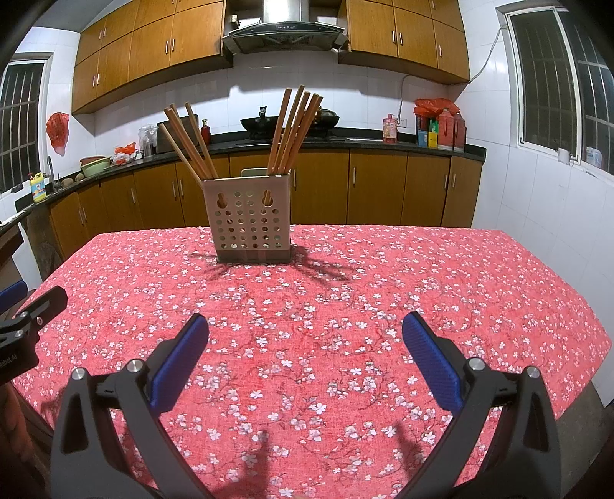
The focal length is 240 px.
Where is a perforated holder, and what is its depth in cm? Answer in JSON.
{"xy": [248, 219], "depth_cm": 34.9}
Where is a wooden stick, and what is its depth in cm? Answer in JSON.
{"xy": [269, 172], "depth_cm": 31.1}
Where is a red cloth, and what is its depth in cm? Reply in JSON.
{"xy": [306, 362], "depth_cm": 21.7}
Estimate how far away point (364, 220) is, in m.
1.614
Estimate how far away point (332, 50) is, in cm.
146.0
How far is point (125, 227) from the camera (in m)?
1.457
